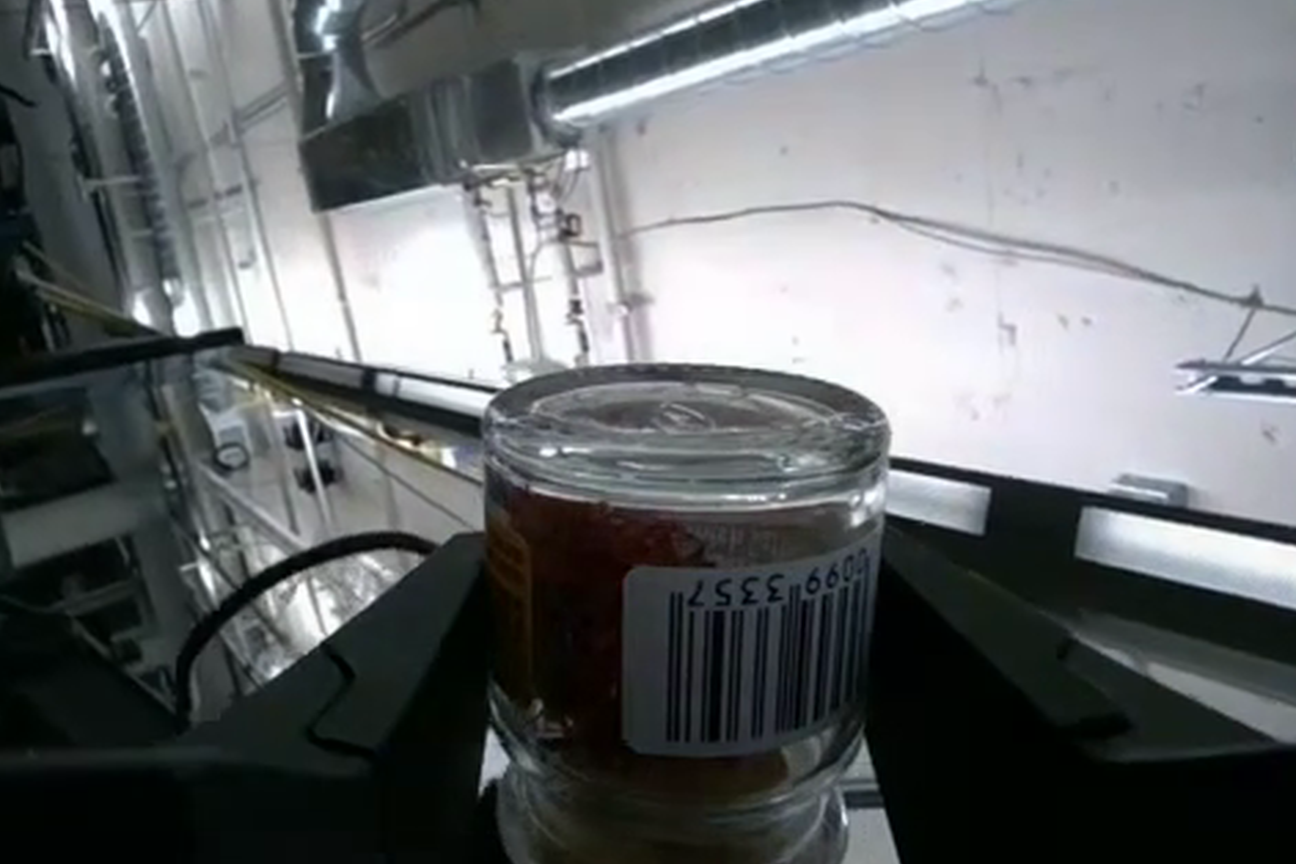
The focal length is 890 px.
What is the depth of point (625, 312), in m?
2.521
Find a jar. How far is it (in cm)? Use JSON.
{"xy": [686, 480], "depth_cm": 7.6}
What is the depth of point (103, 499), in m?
5.015
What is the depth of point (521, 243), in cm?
273.6
